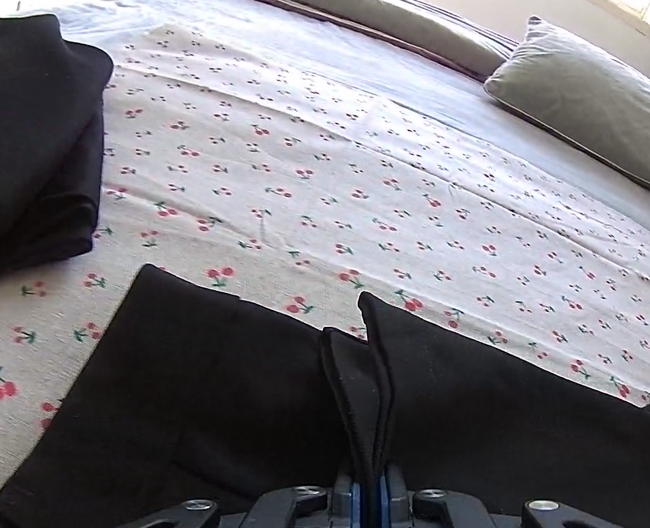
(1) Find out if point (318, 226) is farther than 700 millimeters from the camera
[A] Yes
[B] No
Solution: B
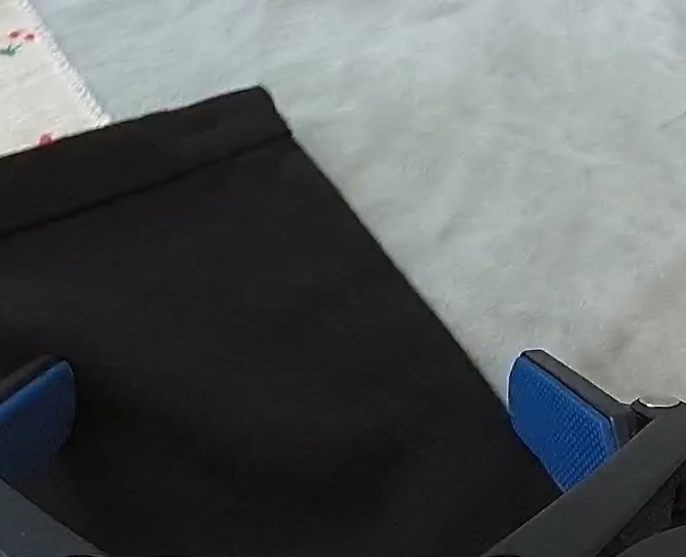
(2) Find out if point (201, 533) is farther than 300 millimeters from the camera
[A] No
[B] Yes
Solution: A
